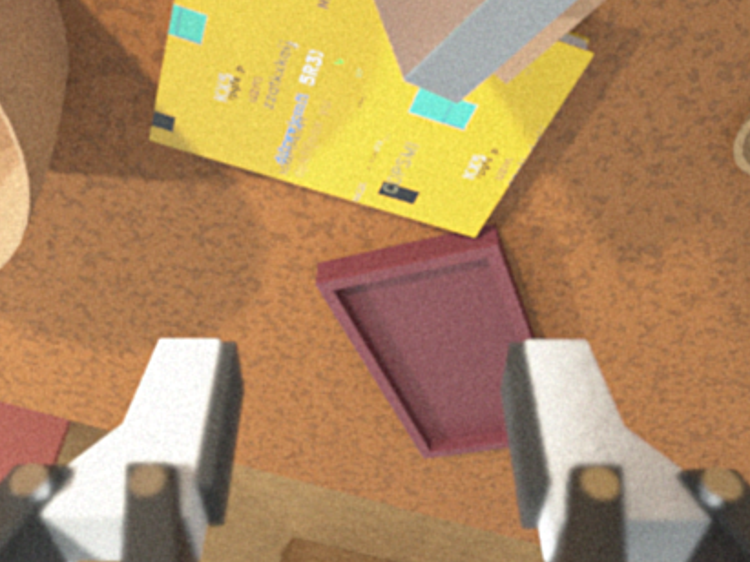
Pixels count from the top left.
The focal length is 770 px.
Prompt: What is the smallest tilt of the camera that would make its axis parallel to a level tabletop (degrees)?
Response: Approx. 42 degrees.

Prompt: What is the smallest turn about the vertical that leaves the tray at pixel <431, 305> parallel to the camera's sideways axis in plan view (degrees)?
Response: Approx. 70 degrees.

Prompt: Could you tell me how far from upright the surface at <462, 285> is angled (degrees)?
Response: Approx. 90 degrees.

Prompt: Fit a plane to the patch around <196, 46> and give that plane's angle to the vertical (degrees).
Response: Approx. 90 degrees.

